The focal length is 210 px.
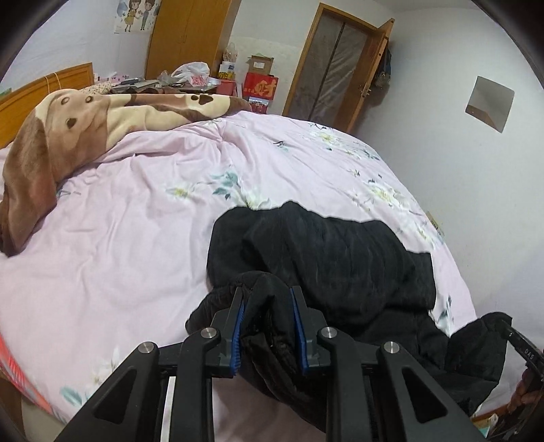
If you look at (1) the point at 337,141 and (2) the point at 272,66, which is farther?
(2) the point at 272,66

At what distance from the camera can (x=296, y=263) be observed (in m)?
0.300

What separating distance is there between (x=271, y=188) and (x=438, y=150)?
59.07 inches

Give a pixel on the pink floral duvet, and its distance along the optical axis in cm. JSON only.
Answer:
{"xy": [136, 220], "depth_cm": 39.1}

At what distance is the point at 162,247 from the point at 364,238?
0.399 metres

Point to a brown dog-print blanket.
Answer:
(68,132)

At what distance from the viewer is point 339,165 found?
786 millimetres

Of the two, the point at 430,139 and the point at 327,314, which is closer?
the point at 327,314

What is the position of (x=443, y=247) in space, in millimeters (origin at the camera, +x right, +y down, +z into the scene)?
(576, 32, 516)

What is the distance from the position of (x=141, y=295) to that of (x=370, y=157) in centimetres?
110.6

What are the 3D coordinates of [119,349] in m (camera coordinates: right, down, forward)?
(-0.218, 0.163, 0.213)

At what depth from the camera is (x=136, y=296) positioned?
0.938 feet

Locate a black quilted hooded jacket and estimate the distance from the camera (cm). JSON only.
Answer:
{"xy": [340, 258], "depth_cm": 33.2}

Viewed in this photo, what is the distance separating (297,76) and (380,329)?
282.1cm

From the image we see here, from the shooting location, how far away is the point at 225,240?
350mm

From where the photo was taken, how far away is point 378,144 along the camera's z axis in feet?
6.312

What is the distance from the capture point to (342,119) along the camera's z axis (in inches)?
90.48

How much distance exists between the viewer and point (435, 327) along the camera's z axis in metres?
0.313

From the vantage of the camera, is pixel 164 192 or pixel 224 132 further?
pixel 224 132

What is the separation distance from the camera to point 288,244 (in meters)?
0.315
